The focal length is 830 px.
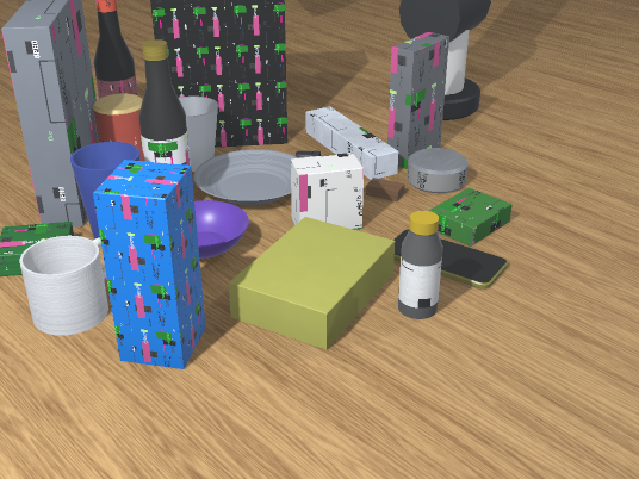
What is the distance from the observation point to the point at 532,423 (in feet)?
2.533

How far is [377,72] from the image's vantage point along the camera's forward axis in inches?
63.47

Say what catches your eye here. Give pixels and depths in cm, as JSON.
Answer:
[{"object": "box", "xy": [328, 190], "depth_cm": 104.4}, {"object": "bottle", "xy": [420, 267], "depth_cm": 87.9}, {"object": "can", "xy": [436, 170], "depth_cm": 115.5}]

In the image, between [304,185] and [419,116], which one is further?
[419,116]

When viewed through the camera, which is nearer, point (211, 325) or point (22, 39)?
point (211, 325)

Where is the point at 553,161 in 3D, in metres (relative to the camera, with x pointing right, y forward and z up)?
(0.353, 1.262, 0.118)

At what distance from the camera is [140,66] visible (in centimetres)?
165.0

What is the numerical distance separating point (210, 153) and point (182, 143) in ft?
0.549

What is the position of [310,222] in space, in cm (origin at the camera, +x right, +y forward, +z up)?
(-1.1, 100.4, 2.1)

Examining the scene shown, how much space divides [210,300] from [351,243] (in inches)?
6.88

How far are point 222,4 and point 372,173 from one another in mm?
326

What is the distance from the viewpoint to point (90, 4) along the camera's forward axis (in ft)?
6.749

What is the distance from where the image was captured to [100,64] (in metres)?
1.230

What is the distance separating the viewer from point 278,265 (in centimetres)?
92.0

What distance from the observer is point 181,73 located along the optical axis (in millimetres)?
1243

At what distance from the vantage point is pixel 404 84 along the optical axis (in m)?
1.179

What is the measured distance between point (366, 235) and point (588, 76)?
81.3cm

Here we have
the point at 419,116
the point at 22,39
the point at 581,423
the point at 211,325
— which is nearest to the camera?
the point at 581,423
